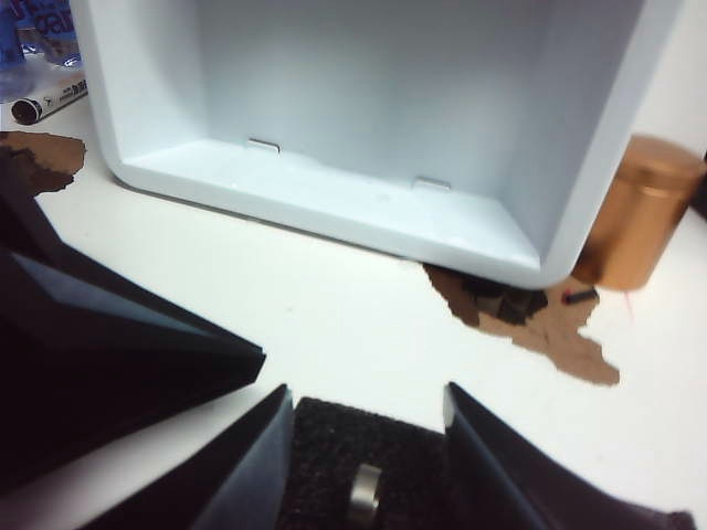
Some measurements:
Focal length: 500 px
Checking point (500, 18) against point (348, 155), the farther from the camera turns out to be point (348, 155).
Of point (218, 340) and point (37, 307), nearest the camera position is point (37, 307).
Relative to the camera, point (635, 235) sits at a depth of 23.9 cm.
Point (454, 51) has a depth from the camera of 23.8 cm.
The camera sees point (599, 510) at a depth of 6.0 cm.
